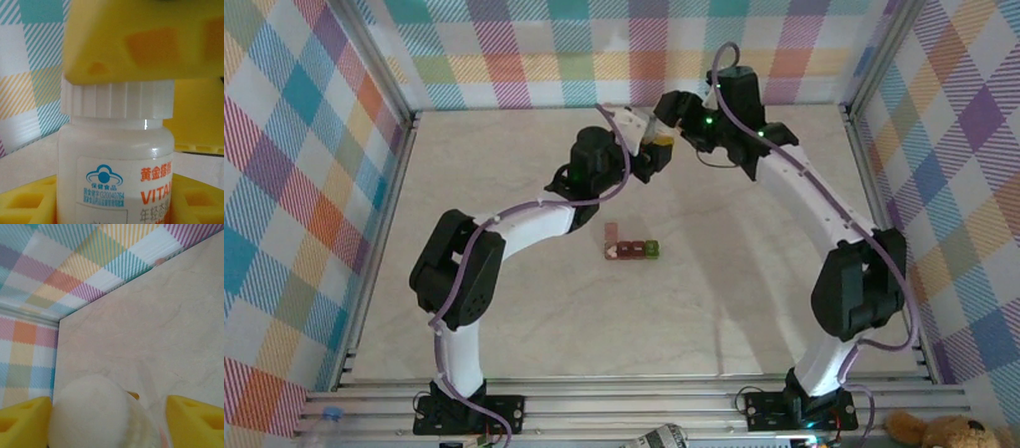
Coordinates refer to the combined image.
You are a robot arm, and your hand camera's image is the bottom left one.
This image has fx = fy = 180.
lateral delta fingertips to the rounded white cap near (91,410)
Approximately 0.7 cm left.
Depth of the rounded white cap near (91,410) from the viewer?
About 7.9 cm from the camera.
